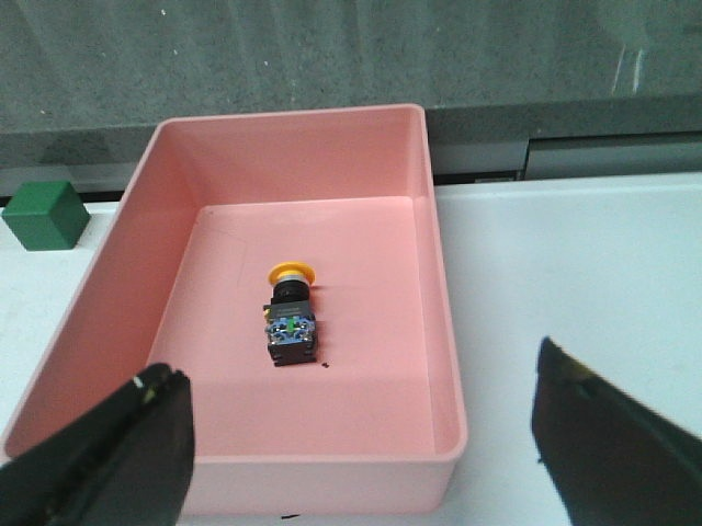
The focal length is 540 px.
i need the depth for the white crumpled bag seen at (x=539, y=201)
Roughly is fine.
Not found.

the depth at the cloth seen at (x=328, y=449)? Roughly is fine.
Cloth not visible.

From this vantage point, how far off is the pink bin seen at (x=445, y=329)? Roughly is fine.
~30 centimeters.

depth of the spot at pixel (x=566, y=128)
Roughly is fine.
~49 centimeters.

